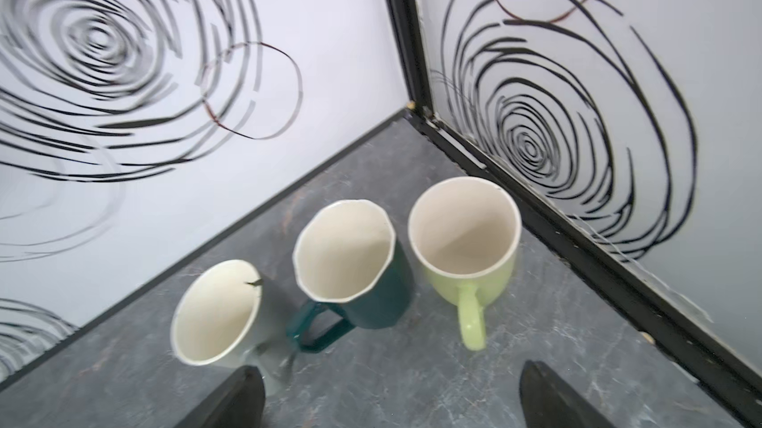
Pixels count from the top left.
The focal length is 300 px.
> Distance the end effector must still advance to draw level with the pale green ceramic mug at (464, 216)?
174mm
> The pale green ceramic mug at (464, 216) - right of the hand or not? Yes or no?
Yes
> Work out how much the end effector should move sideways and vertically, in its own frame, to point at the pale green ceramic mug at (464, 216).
Right by 63mm and down by 39mm
